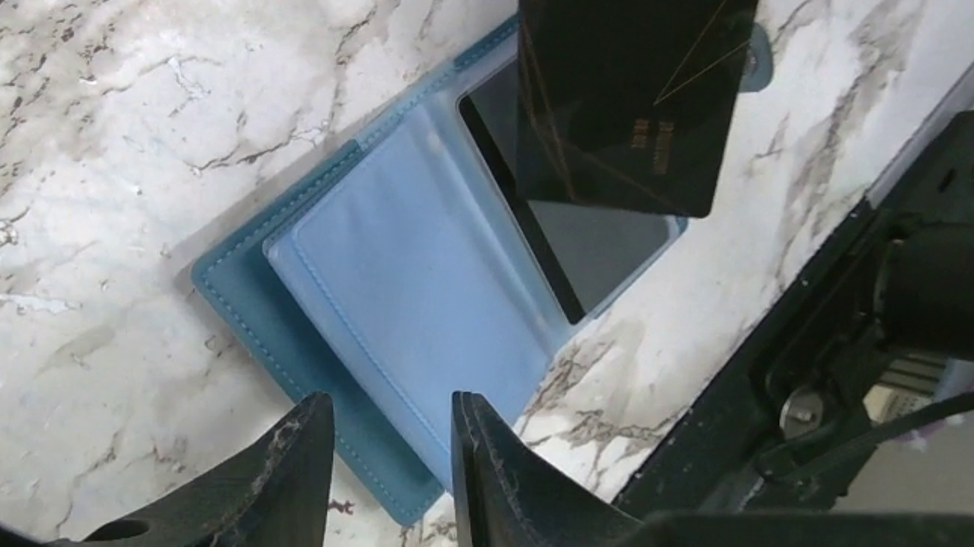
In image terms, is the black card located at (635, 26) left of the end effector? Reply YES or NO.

NO

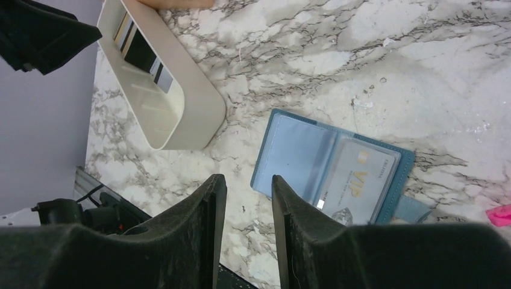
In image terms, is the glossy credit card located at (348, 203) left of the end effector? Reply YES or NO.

NO

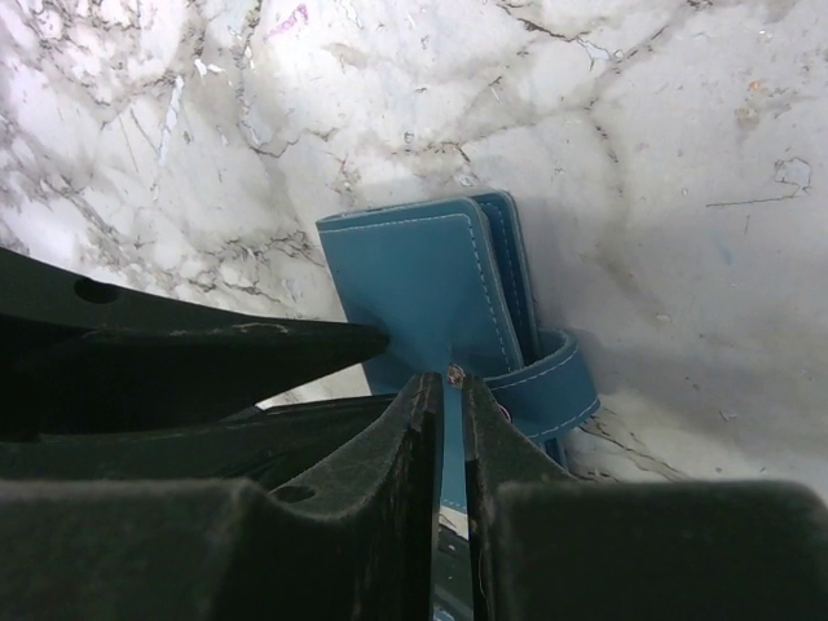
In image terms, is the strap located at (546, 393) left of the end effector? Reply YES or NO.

NO

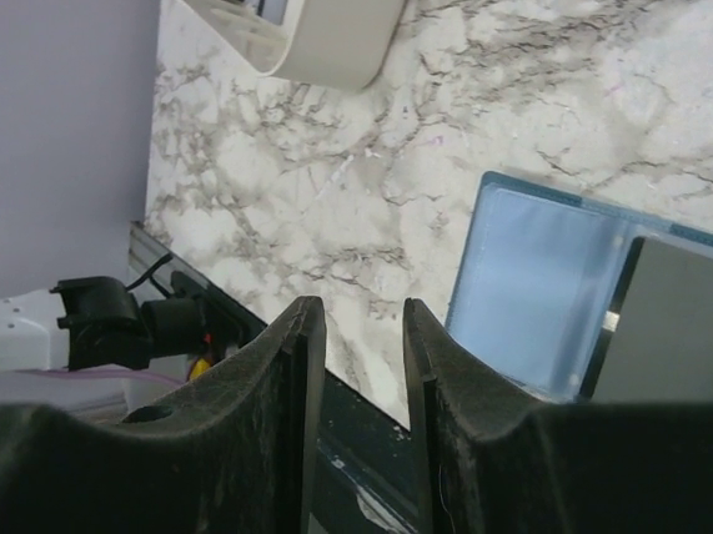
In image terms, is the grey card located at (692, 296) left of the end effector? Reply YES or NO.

NO

